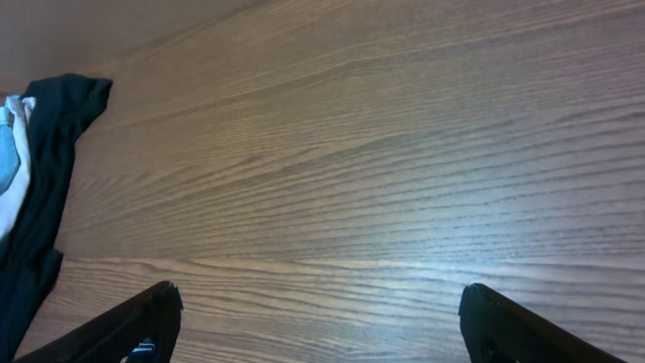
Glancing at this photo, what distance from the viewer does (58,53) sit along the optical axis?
60.1 cm

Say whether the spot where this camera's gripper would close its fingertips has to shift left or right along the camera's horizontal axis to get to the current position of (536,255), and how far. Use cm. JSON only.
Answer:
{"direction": "right", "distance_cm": 16.3}

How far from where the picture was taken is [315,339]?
0.951ft

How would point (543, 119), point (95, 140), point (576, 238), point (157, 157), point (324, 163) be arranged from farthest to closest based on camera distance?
1. point (95, 140)
2. point (157, 157)
3. point (324, 163)
4. point (543, 119)
5. point (576, 238)

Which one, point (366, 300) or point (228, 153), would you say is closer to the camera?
point (366, 300)

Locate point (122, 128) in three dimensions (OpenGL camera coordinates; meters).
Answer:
(-0.316, 0.083, -0.520)

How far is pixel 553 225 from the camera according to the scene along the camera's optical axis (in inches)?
9.62

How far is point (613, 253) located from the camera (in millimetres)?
225

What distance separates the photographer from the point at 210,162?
1.357 feet

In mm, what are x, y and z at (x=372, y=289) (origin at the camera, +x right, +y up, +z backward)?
(46, -95, -283)

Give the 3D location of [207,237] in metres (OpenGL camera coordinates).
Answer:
(-0.130, -0.066, -0.377)

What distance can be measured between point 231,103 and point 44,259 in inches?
14.12

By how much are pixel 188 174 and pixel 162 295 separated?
362mm

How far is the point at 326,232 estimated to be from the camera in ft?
1.04

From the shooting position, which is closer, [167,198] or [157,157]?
[167,198]

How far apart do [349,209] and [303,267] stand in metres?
0.07

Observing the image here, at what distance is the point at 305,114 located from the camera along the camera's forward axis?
1.233 ft

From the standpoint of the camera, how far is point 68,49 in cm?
59.1

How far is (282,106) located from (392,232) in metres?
0.20

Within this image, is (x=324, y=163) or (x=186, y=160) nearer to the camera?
(x=324, y=163)

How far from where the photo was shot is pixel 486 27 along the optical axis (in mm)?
319

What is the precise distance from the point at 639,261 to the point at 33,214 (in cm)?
72.4

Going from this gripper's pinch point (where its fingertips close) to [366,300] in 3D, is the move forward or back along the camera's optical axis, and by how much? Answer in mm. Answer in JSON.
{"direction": "forward", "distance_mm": 188}

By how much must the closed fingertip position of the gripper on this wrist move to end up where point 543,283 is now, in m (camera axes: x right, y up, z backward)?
(0.163, -0.040, -0.141)

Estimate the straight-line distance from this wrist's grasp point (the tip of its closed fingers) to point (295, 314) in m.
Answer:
0.23

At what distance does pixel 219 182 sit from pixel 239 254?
3.81 inches

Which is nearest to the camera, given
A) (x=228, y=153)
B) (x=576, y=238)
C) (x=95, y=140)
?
(x=576, y=238)
